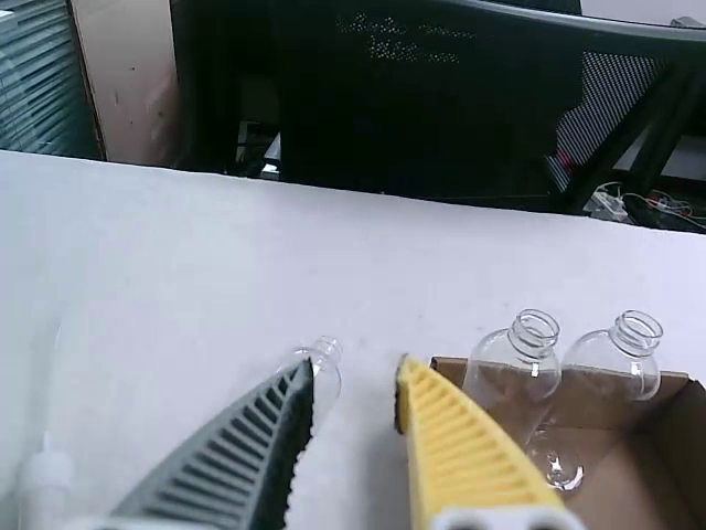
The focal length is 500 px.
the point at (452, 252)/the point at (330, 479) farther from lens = point at (452, 252)
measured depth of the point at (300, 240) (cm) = 46.8
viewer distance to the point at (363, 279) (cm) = 42.8
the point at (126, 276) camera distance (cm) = 41.2
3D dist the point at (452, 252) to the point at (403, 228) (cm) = 5.8
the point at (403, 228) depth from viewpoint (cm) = 49.5
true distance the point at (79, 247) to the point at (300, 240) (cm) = 19.0
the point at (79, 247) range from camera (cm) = 43.1
